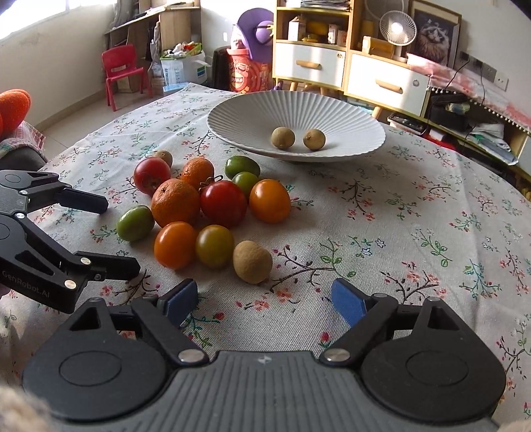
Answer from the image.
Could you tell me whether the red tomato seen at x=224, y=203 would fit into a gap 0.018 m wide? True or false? false
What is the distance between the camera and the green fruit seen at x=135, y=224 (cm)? around 17.3 cm
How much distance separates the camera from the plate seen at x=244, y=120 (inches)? around 11.4 in
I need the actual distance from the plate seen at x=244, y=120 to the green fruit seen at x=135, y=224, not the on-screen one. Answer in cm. around 18.9 cm
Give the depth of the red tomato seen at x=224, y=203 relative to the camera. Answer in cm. around 18.1 cm
